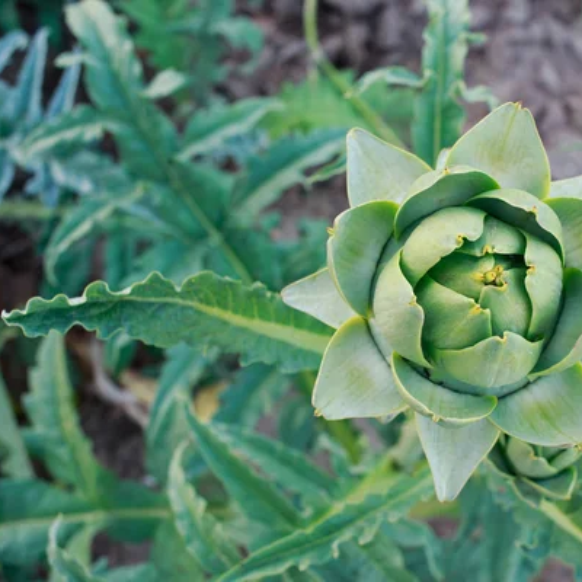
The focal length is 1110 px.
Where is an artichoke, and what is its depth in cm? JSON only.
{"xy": [472, 296], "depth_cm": 32.0}
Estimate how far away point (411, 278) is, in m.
0.320
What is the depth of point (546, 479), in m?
0.368
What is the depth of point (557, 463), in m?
0.361
